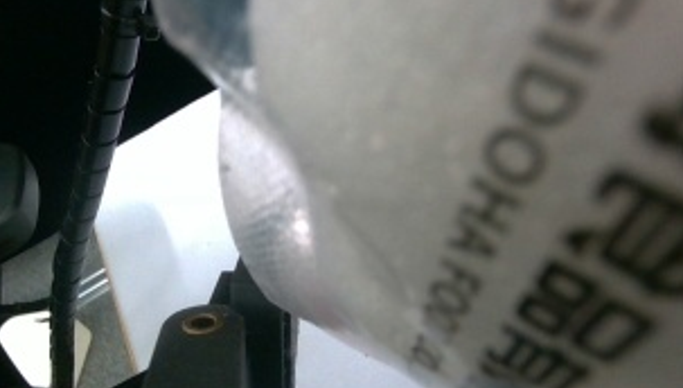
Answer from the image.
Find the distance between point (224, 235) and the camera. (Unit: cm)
29.2 cm
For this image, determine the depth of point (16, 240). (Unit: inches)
8.7 in
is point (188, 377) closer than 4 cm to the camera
no
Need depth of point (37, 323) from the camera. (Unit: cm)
106.4 cm
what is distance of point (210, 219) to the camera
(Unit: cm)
30.4 cm
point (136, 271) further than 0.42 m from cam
no
